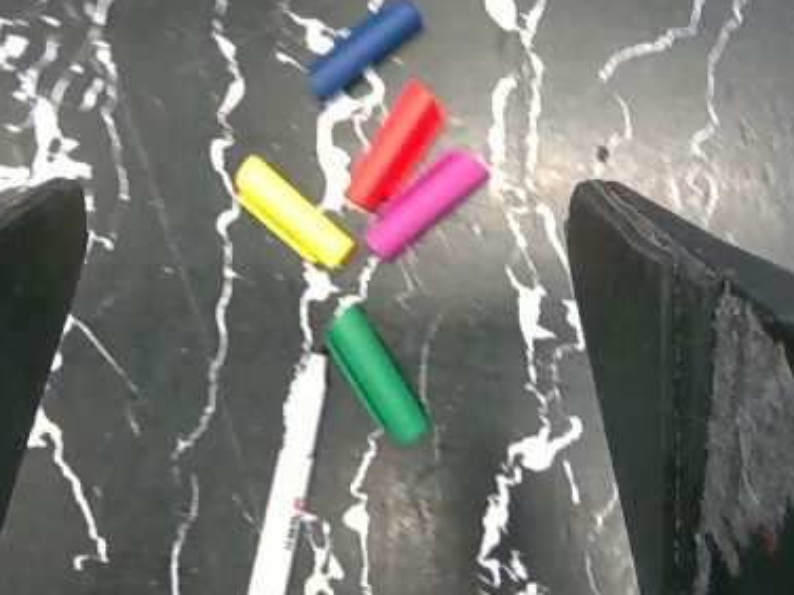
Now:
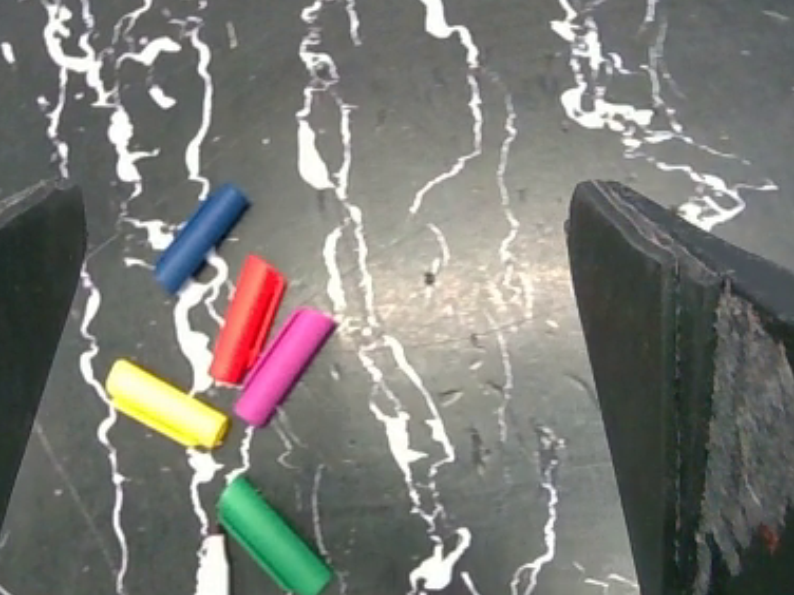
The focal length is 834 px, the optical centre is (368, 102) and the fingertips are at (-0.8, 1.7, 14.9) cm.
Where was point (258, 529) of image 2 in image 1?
[362, 360]
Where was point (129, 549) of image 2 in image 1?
[229, 343]
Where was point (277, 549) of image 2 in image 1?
[378, 385]
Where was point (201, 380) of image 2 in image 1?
[333, 198]
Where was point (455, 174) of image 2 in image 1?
[659, 48]
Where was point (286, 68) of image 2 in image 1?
out of view
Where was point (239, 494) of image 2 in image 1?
[350, 322]
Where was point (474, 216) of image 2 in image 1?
[669, 99]
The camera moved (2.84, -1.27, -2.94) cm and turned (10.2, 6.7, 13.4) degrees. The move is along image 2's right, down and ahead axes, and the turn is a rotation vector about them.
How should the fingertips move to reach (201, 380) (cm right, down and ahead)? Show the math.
In image 1: (333, 198)
Lens distortion: small
With the camera's turn undone = (333, 198) rotated by (-10.2, -6.7, -13.4) degrees = (274, 372)
Shift in x = 274 - 201 = 73 px
Pixels from centre = 274 - 368 = -94 px
Depth = (focal length × move right - pixels from centre × move ahead) / shift = (834 × 2.84 - (-94) × (-2.94)) / 73 = (2368.56 - 276.36) / 73 = 2092.2 / 73 = 28.7 cm
Right of the camera = (x - centre x) × depth / focal length = (201 - 368) × 28.7 / 834 = -5.7 cm
Down from the camera = (y - centre y) × depth / focal length = (380 - 102) × 28.7 / 834 = 9.6 cm
Offset = (right, down, depth) - fingertips = (-5.7, 9.6, 28.7) - (-0.8, 1.7, 14.9) = (-4.9, 7.9, 13.8) cm
Between the fingers? no
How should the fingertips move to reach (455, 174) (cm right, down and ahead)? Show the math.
In image 1: (659, 48)
Lens distortion: small
With the camera's turn undone = (659, 48) rotated by (-10.2, -6.7, -13.4) degrees = (551, 142)
Shift in x = 551 - 455 = 96 px
Pixels from centre = 551 - 368 = 183 px
Depth = (focal length × move right - pixels from centre × move ahead) / shift = (834 × 2.84 - 183 × (-2.94)) / 96 = (2368.56 - (-538.02)) / 96 = 2906.58 / 96 = 30.3 cm
Right of the camera = (x - centre x) × depth / focal length = (455 - 368) × 30.3 / 834 = 3.2 cm
Down from the camera = (y - centre y) × depth / focal length = (174 - 102) × 30.3 / 834 = 2.6 cm
Offset = (right, down, depth) - fingertips = (3.2, 2.6, 30.3) - (-0.8, 1.7, 14.9) = (4.0, 0.9, 15.4) cm
Between the fingers? no
